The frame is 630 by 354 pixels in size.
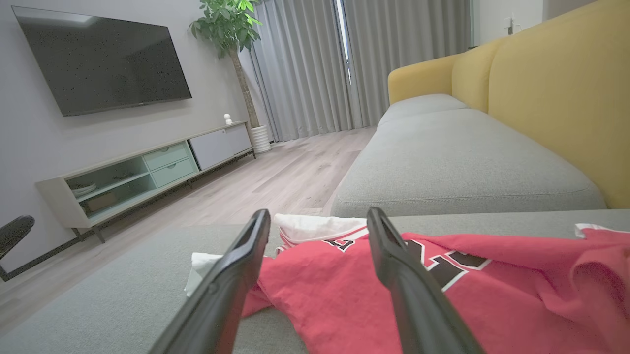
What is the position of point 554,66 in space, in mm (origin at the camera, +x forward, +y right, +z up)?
(623, 650, 355)

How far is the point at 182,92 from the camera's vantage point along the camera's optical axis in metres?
2.505

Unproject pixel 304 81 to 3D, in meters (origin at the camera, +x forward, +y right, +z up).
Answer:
(3.604, -0.155, 1.727)

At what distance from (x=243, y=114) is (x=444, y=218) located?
3549 mm

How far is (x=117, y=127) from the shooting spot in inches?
79.55

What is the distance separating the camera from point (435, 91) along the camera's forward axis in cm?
233.6

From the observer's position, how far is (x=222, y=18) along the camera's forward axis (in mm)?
2722

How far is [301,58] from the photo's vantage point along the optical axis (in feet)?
11.436

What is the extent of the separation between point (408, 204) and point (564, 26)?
67.2 centimetres

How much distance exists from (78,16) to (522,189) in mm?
2854

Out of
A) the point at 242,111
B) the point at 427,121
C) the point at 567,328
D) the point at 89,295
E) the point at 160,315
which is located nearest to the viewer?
the point at 567,328

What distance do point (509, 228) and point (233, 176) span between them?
253.6cm

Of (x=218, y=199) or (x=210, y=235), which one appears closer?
(x=210, y=235)

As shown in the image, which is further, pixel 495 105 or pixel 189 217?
pixel 189 217

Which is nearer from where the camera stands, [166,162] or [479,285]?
[479,285]

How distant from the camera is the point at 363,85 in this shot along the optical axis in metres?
3.349

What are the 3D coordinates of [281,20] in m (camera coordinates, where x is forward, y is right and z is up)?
(3.369, -0.478, 2.487)

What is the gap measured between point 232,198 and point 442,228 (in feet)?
5.712

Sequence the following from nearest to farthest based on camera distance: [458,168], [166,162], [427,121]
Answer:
[458,168]
[427,121]
[166,162]

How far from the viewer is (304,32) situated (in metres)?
3.332

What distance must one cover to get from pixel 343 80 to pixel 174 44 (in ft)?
6.851

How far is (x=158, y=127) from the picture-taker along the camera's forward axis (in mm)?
2349

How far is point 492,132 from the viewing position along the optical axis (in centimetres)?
76.7
